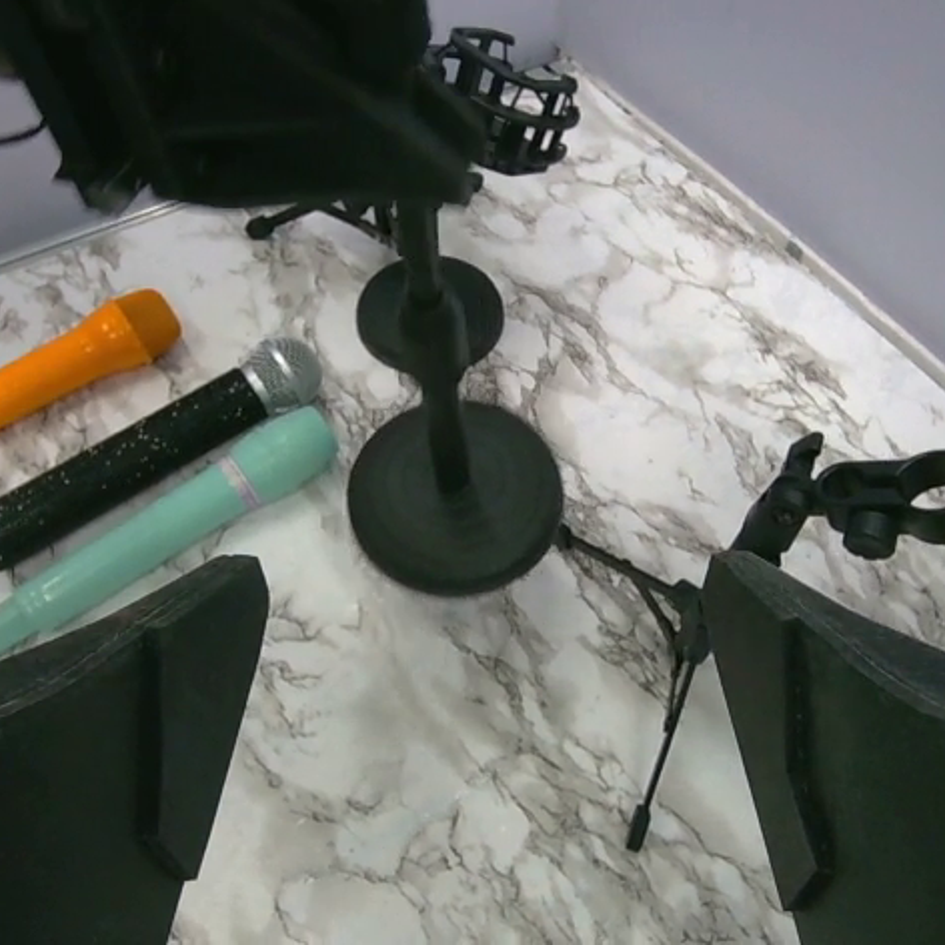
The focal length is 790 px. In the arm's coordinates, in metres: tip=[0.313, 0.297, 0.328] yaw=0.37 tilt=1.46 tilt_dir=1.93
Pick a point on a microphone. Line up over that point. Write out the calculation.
Microphone: pixel (23, 523)
Going straight down, the gripper lands at: (465, 841)
Offset right in the picture ~ -0.265 m
Offset up in the picture ~ 0.165 m
Picture right, in the arm's axes = (cos(yaw), sin(yaw)) = (cos(0.37), sin(0.37)) = (0.932, 0.362)
Picture up, in the arm's axes = (-sin(yaw), cos(yaw)) = (-0.362, 0.932)
Move = offset right * picture right + offset up * picture up = -0.265 * (0.932, 0.362) + 0.165 * (-0.362, 0.932) = (-0.307, 0.058) m
Goal = tip + move = (0.313, 0.297) + (-0.307, 0.058) = (0.006, 0.355) m
Length of the move = sqrt((-0.307)**2 + 0.058**2) = 0.312 m
Lined up before moving (within 0.02 m)? 0.312 >= 0.02, so no
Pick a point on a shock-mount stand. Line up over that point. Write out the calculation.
Shock-mount stand: pixel (863, 499)
Going straight down, the gripper lands at: (465, 841)
Offset right in the picture ~ 0.136 m
Offset up in the picture ~ 0.078 m
Picture right, in the arm's axes = (cos(yaw), sin(yaw)) = (cos(0.37), sin(0.37)) = (0.932, 0.362)
Picture up, in the arm's axes = (-sin(yaw), cos(yaw)) = (-0.362, 0.932)
Move = offset right * picture right + offset up * picture up = 0.136 * (0.932, 0.362) + 0.078 * (-0.362, 0.932) = (0.099, 0.122) m
Goal = tip + move = (0.313, 0.297) + (0.099, 0.122) = (0.412, 0.419) m
Length of the move = sqrt(0.099**2 + 0.122**2) = 0.157 m
Lined up before moving (within 0.02 m)? 0.157 >= 0.02, so no
